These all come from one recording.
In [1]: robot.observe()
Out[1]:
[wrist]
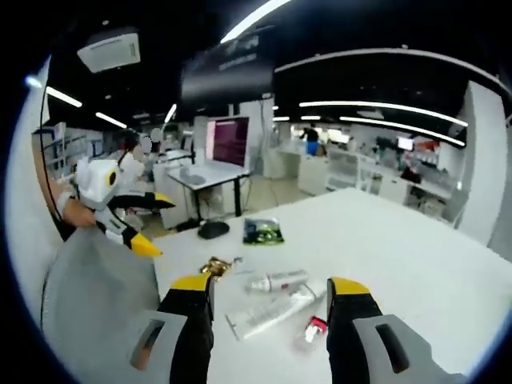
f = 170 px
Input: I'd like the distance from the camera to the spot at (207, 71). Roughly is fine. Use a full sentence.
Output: In this image, the depth of the spot at (207, 71) is roughly 597 millimetres.
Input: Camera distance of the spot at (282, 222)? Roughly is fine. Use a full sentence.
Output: In camera coordinates, the spot at (282, 222) has a depth of 593 millimetres.
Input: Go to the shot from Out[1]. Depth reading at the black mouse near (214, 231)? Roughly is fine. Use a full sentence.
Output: The black mouse near (214, 231) has a depth from the camera of 493 millimetres.
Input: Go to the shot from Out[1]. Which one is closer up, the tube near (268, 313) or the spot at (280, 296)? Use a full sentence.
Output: In the comparison between the tube near (268, 313) and the spot at (280, 296), the closer to the camera is the tube near (268, 313).
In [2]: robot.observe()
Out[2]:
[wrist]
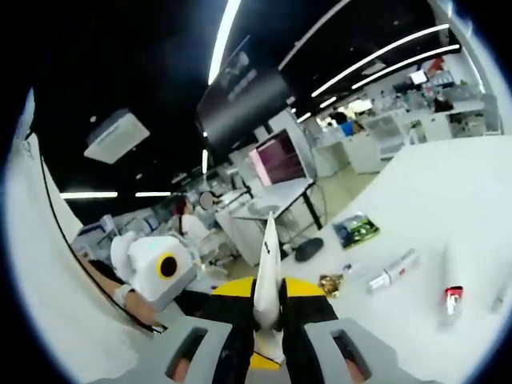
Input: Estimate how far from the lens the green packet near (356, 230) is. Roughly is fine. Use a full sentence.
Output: From the viewpoint of this photo, the green packet near (356, 230) is 445 millimetres away.
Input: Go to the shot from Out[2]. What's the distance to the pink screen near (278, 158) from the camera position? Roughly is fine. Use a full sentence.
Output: Along the camera's viewing axis, the pink screen near (278, 158) is 741 millimetres out.
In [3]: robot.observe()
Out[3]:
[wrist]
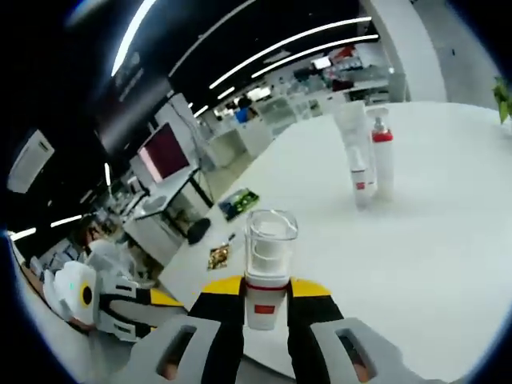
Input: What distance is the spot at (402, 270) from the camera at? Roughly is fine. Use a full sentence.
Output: The camera sees the spot at (402, 270) at a depth of 166 millimetres.
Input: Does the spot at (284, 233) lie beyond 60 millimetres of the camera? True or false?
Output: True.
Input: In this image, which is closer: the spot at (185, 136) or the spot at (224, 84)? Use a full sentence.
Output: Depth-wise, of the spot at (185, 136) and the spot at (224, 84), the nearer is the spot at (185, 136).
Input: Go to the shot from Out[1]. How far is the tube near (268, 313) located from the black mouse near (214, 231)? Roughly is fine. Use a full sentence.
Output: As the crow flies, the tube near (268, 313) to the black mouse near (214, 231) is 314 millimetres.
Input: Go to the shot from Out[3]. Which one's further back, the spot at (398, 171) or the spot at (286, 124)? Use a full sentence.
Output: As for the spot at (398, 171) and the spot at (286, 124), the farther away is the spot at (286, 124).
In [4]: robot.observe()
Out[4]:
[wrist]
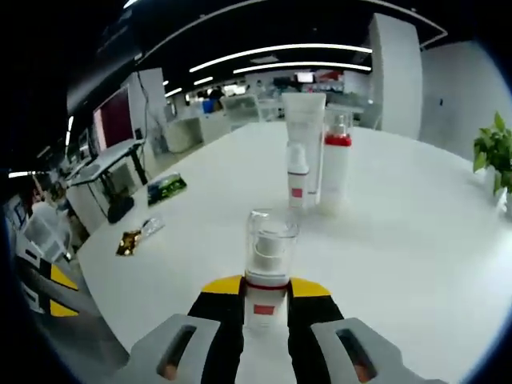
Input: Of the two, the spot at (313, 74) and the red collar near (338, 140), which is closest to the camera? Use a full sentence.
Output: Of the spot at (313, 74) and the red collar near (338, 140), the one in front from the camera's view is the red collar near (338, 140).
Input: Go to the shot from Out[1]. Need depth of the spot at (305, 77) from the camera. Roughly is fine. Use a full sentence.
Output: The image puts the spot at (305, 77) at a depth of 3268 millimetres.
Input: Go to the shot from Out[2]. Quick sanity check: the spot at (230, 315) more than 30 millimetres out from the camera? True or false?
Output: True.
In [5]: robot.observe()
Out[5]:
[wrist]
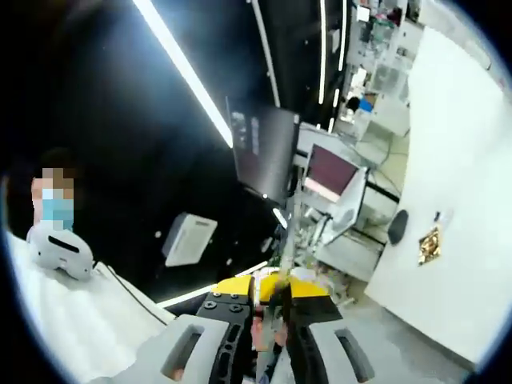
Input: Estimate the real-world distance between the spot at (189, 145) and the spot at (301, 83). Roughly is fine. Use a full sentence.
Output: The vector from the spot at (189, 145) to the spot at (301, 83) has a length of 3160 millimetres.
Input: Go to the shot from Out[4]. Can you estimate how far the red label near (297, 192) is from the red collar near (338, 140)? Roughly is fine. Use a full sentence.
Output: A string stretched from the red collar near (338, 140) to the red label near (297, 192) would measure 92 millimetres.
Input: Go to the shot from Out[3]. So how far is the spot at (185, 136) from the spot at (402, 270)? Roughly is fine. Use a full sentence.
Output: A string stretched from the spot at (185, 136) to the spot at (402, 270) would measure 4339 millimetres.
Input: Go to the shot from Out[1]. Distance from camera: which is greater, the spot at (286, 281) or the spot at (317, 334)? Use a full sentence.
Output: Comparing the spot at (317, 334) and the spot at (286, 281), the more distant object is the spot at (286, 281).
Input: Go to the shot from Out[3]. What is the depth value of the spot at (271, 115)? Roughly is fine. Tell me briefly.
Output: The scene depth at the spot at (271, 115) is 1903 millimetres.
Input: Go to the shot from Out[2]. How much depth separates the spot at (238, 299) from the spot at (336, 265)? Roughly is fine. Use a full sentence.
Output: The difference in camera distance, the spot at (336, 265) minus the spot at (238, 299), is 292 millimetres.
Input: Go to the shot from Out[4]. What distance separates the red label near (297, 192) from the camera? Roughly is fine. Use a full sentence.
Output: Relative to the camera, the red label near (297, 192) sits at a depth of 236 millimetres.
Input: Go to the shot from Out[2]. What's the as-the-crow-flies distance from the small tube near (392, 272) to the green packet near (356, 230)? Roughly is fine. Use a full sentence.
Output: A string stretched from the small tube near (392, 272) to the green packet near (356, 230) would measure 227 millimetres.
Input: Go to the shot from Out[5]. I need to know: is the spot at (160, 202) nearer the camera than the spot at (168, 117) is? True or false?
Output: False.
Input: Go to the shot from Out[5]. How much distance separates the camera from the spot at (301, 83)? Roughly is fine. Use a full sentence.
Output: The distance from the camera to the spot at (301, 83) is 3358 millimetres.
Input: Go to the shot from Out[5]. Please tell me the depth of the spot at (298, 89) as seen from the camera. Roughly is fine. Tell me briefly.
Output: The spot at (298, 89) sits 3420 millimetres from the camera.
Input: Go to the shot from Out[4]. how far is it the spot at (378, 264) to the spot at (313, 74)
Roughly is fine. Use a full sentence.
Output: The actual distance between the spot at (378, 264) and the spot at (313, 74) is close to 5396 millimetres.
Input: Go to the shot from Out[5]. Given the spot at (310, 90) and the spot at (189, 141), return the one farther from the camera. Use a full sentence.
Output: When the spot at (310, 90) and the spot at (189, 141) are compared by camera distance, the farther is the spot at (310, 90).
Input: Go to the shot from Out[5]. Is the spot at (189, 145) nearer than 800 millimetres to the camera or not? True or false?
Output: False.
